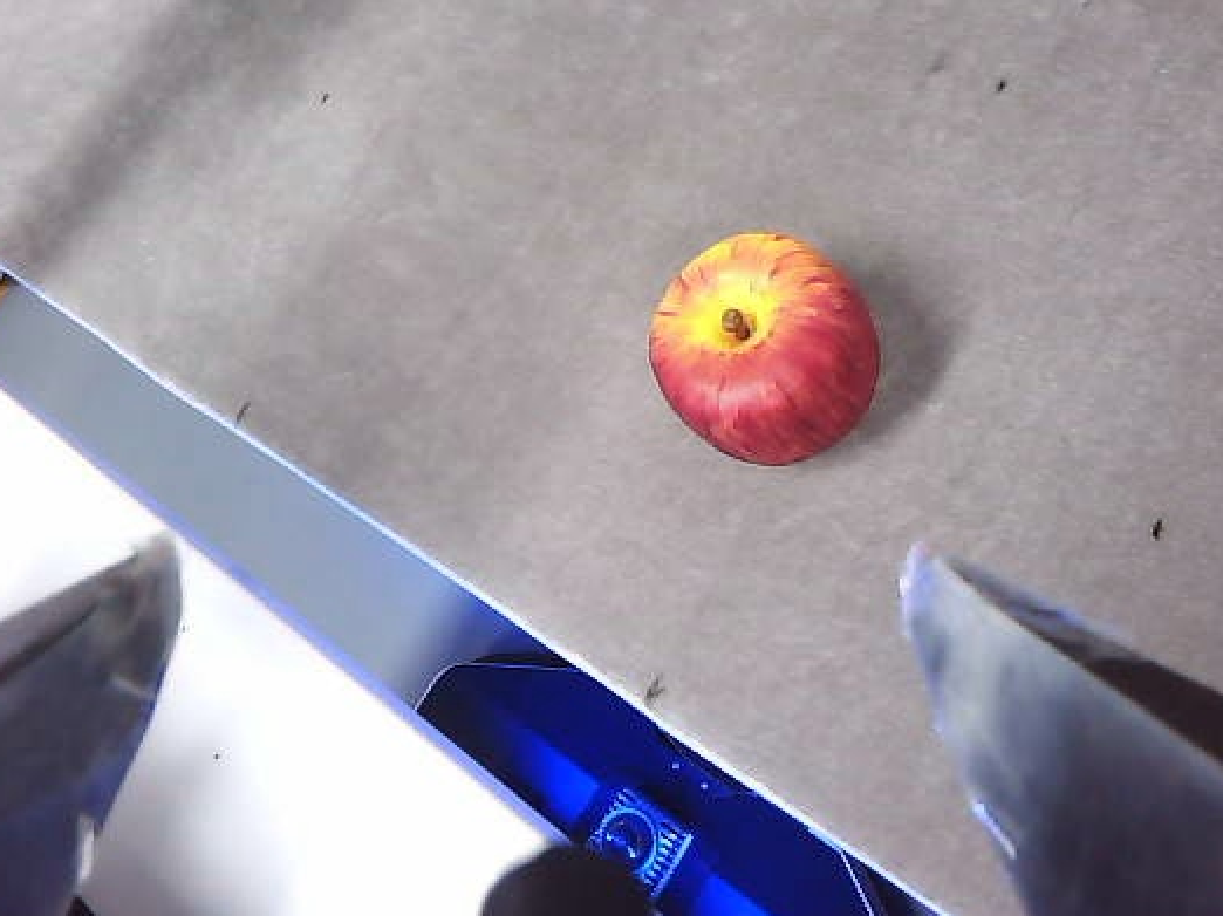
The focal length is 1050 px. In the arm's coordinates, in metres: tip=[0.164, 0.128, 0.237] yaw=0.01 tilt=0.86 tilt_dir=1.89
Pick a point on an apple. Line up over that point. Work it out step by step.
Apple: pixel (762, 347)
Where the gripper would land: (788, 750)
Offset right in the image ≈ 0.011 m, ignoring height (the point only appears left of the landing spot because of the viewpoint)
Offset up in the image ≈ 0.107 m
Image right, in the arm's axes = (cos(yaw), sin(yaw)) = (cos(0.01), sin(0.01)) = (1.000, 0.010)
Image up, in the arm's axes = (-sin(yaw), cos(yaw)) = (-0.010, 1.000)
Move = offset right · image right + offset up · image up = 0.011 · (1.000, 0.010) + 0.107 · (-0.010, 1.000) = (0.010, 0.107) m
Target = tip + move = (0.164, 0.128) + (0.010, 0.107) = (0.174, 0.235) m
Distance to move = √(0.010² + 0.107²) = 0.107 m
Lined up before moving (within 0.02 m)? 0.107 ≥ 0.02, so no
